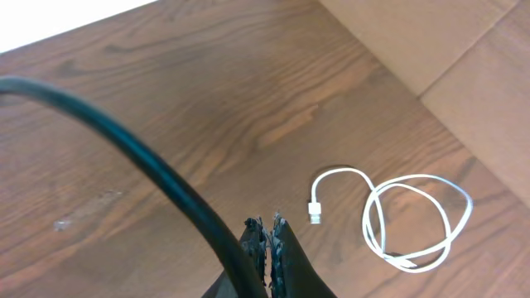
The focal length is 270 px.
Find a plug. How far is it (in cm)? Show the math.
Position in the image: (315, 210)
Endpoints: (314, 202), (314, 223)
Apparent size = 223 - 202 = 21 px
Physical size ≈ 2.7 cm
Distance = focal length · physical size / apparent size = 270 · 2.7 / 21 = 34.7 cm
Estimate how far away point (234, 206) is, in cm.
34.8
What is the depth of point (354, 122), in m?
0.415
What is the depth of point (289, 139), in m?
0.394
